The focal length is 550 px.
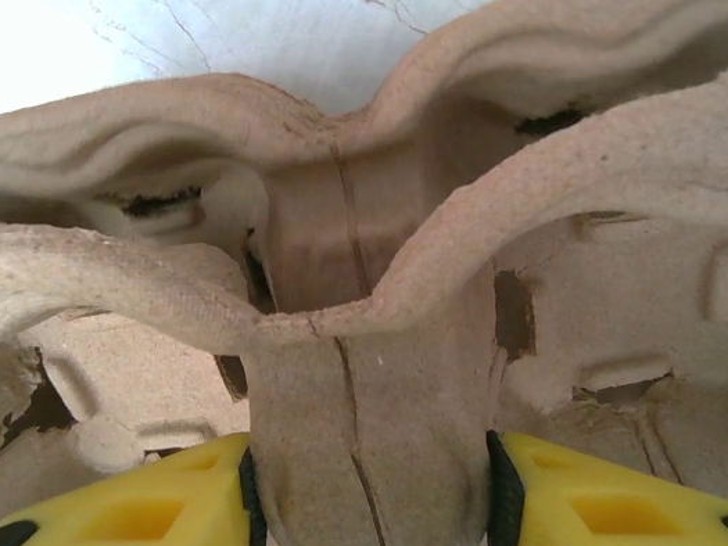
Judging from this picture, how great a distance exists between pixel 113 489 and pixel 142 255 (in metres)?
0.031

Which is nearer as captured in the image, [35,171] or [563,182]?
[563,182]

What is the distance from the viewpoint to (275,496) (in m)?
0.084

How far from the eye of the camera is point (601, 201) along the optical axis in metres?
0.076

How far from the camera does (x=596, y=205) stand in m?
0.076

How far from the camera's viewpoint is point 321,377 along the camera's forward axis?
81 millimetres

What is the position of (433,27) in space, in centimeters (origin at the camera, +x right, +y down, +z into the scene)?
(2.3, -8.0, 17.4)

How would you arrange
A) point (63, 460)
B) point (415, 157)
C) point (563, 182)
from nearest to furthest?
point (563, 182) → point (415, 157) → point (63, 460)

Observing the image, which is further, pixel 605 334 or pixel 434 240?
pixel 605 334

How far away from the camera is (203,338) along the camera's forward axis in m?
0.078

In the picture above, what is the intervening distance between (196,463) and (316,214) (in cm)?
4.9

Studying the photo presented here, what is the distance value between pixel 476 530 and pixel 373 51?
0.146m

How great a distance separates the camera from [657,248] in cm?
10.3

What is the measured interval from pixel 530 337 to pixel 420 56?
2.37 inches

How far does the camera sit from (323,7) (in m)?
0.173

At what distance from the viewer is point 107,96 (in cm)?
10.0

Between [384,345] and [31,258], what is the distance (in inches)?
1.97

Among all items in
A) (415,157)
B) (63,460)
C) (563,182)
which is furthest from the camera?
(63,460)

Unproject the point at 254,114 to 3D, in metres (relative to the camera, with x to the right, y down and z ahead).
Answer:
(-0.021, -0.030, 0.102)

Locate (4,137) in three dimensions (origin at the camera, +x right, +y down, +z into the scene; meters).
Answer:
(-0.067, -0.025, 0.100)

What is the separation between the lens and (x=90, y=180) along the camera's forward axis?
0.109 meters

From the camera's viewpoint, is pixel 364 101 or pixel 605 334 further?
pixel 364 101

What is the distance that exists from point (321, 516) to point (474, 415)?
2.8cm
